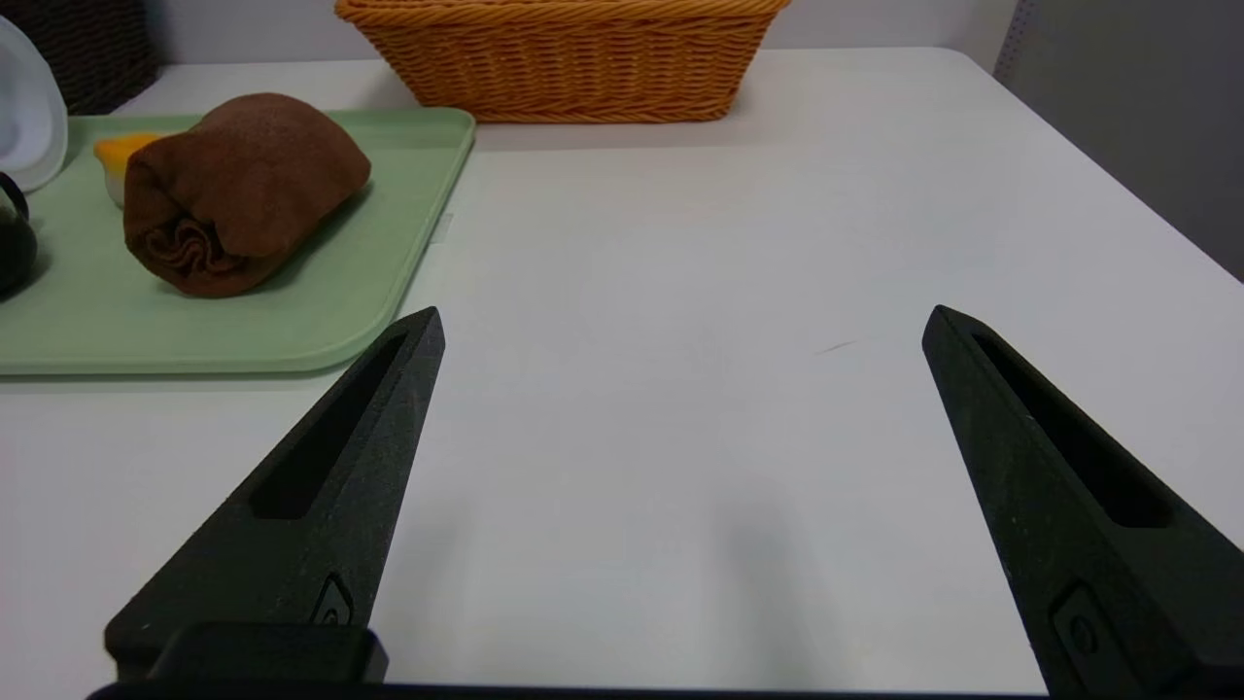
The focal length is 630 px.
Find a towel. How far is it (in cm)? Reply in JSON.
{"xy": [244, 190], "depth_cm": 27.3}
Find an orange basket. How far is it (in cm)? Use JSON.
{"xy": [569, 58], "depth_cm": 40.7}
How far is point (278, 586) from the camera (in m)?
0.064
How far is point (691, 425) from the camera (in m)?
0.237
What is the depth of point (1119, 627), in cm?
6.6
